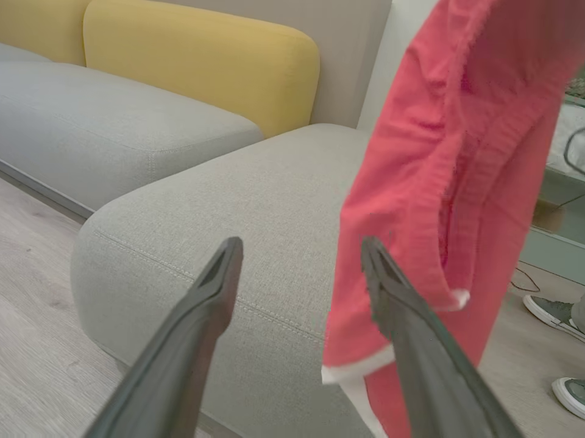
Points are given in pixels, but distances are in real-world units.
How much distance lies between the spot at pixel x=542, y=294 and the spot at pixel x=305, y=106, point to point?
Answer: about 117.8 cm
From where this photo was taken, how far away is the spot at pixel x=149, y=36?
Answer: about 129.0 cm
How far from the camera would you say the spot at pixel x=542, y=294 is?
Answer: about 107.0 cm
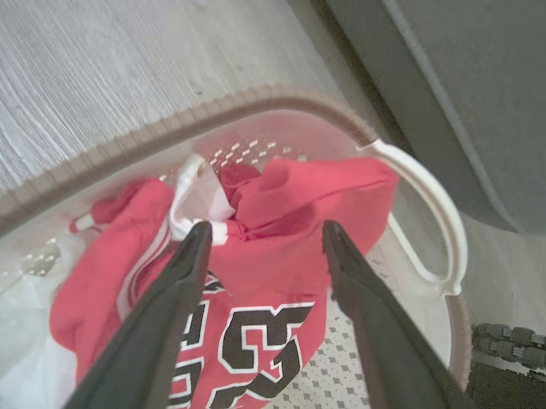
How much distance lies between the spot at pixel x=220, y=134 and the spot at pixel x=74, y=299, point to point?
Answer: about 10.4 cm
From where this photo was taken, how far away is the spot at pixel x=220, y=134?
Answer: about 14.4 cm
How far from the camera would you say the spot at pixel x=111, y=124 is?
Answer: about 24.7 cm
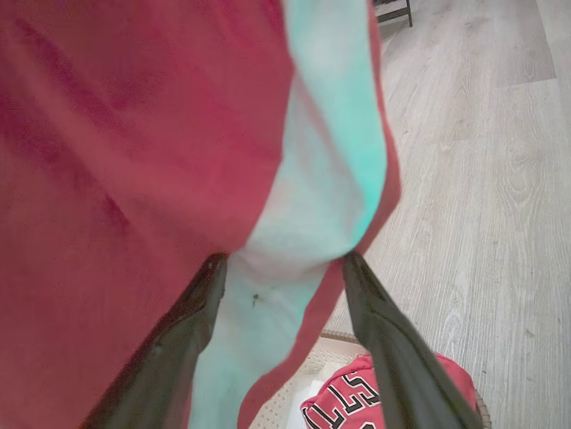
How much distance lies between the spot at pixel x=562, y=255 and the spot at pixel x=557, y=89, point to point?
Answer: about 65.6 cm
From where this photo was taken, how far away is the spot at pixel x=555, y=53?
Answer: about 103.0 cm
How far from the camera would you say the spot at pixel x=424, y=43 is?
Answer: about 164.5 cm
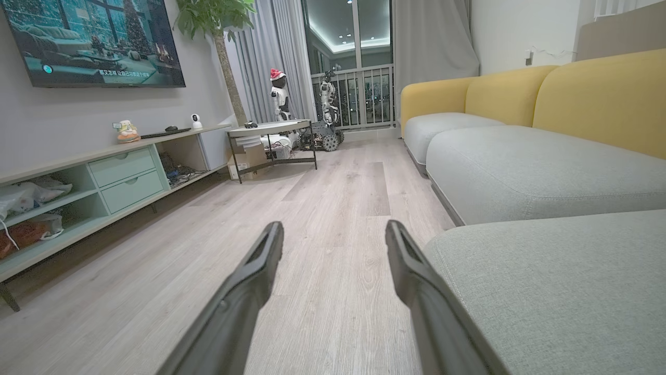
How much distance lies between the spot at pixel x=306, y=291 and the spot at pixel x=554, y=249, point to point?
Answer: about 71.8 cm
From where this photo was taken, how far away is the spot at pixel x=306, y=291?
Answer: about 89.8 cm
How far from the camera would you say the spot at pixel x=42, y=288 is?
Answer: about 114.4 cm
